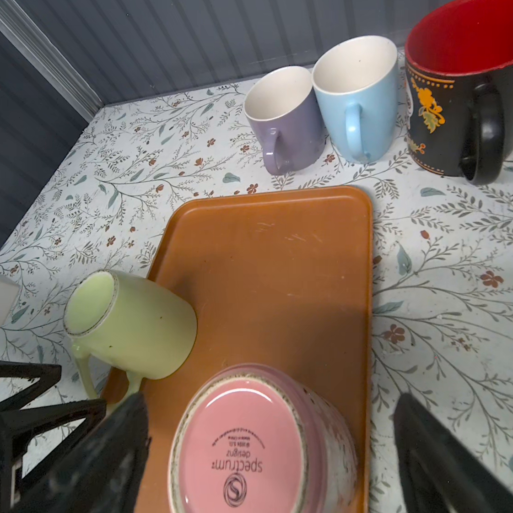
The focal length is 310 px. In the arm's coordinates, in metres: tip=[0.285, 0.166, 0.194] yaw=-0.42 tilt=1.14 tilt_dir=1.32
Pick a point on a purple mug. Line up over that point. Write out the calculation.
Purple mug: pixel (291, 113)
Spot straight below the gripper: (321, 434)
Gap right in the picture ≈ -0.006 m
Gap up in the picture ≈ 0.278 m
Picture right, in the arm's axes = (cos(yaw), sin(yaw)) = (cos(-0.42), sin(-0.42)) = (0.913, -0.408)
Picture up, in the arm's axes = (-sin(yaw), cos(yaw)) = (0.408, 0.913)
Move = gap right × picture right + gap up × picture up = -0.006 × (0.913, -0.408) + 0.278 × (0.408, 0.913) = (0.108, 0.256) m
Goal = tip + move = (0.285, 0.166) + (0.108, 0.256) = (0.393, 0.422) m
Length of the move = √(0.108² + 0.256²) = 0.278 m
Already lined up (within 0.02 m)? 0.278 ≥ 0.02, so no
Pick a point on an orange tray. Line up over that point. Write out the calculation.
Orange tray: pixel (267, 258)
Spot straight below the gripper: (321, 434)
Gap right in the picture ≈ -0.067 m
Gap up in the picture ≈ 0.170 m
Picture right, in the arm's axes = (cos(yaw), sin(yaw)) = (cos(-0.42), sin(-0.42)) = (0.913, -0.408)
Picture up, in the arm's axes = (-sin(yaw), cos(yaw)) = (0.408, 0.913)
Move = gap right × picture right + gap up × picture up = -0.067 × (0.913, -0.408) + 0.170 × (0.408, 0.913) = (0.008, 0.183) m
Goal = tip + move = (0.285, 0.166) + (0.008, 0.183) = (0.293, 0.349) m
Length of the move = √(0.008² + 0.183²) = 0.183 m
Already lined up (within 0.02 m)? 0.183 ≥ 0.02, so no
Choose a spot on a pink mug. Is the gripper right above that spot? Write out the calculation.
Pink mug: pixel (264, 455)
Spot straight below the gripper: (321, 434)
Gap right in the picture ≈ -0.028 m
Gap up in the picture ≈ -0.007 m
Picture right, in the arm's axes = (cos(yaw), sin(yaw)) = (cos(-0.42), sin(-0.42)) = (0.913, -0.408)
Picture up, in the arm's axes = (-sin(yaw), cos(yaw)) = (0.408, 0.913)
Move = gap right × picture right + gap up × picture up = -0.028 × (0.913, -0.408) + (-0.007) × (0.408, 0.913) = (-0.028, 0.005) m
Goal = tip + move = (0.285, 0.166) + (-0.028, 0.005) = (0.257, 0.171) m
Length of the move = √((-0.028)² + 0.005²) = 0.028 m
Lined up (within 0.02 m)? 0.028 ≥ 0.02, so no
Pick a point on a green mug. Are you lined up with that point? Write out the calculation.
Green mug: pixel (129, 323)
Spot straight below the gripper: (321, 434)
Gap right in the picture ≈ -0.163 m
Gap up in the picture ≈ 0.086 m
Picture right, in the arm's axes = (cos(yaw), sin(yaw)) = (cos(-0.42), sin(-0.42)) = (0.913, -0.408)
Picture up, in the arm's axes = (-sin(yaw), cos(yaw)) = (0.408, 0.913)
Move = gap right × picture right + gap up × picture up = -0.163 × (0.913, -0.408) + 0.086 × (0.408, 0.913) = (-0.114, 0.145) m
Goal = tip + move = (0.285, 0.166) + (-0.114, 0.145) = (0.171, 0.311) m
Length of the move = √((-0.114)² + 0.145²) = 0.184 m
Lined up (within 0.02 m)? 0.184 ≥ 0.02, so no
